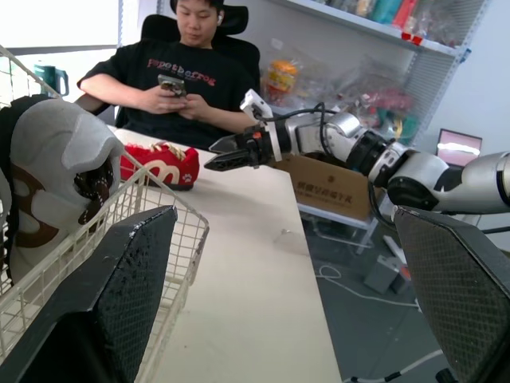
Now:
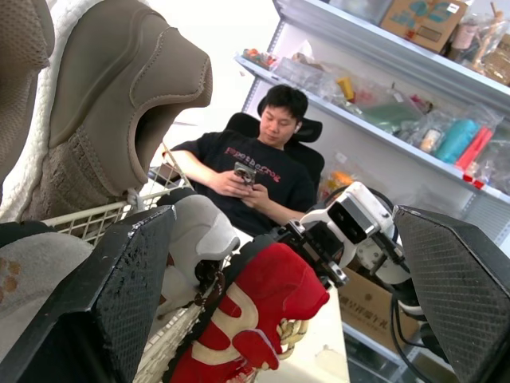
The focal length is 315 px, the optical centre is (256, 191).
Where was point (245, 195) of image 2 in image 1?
[182, 108]
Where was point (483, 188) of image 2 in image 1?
[421, 44]
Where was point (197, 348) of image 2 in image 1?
hidden
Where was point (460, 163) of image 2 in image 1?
[397, 20]
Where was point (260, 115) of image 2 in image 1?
[175, 11]
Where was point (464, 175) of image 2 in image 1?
[403, 34]
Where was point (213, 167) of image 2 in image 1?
[138, 86]
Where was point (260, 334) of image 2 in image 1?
hidden
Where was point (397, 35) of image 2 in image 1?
out of view
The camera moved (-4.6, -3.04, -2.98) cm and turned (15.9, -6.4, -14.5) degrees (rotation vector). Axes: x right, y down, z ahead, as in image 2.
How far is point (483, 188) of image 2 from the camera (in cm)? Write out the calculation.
In image 1: (421, 44)
Lens distortion: small
Without the rotation = (421, 44) rotated by (-15.9, 6.4, 14.5) degrees = (477, 182)
Parallax in x = 477 − 483 = -6 px, too small to triangulate
Depth by eye ≈ 131.1 cm
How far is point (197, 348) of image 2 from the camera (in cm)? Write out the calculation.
In image 1: hidden, so can't triangulate
Depth by eye ≈ 23.0 cm
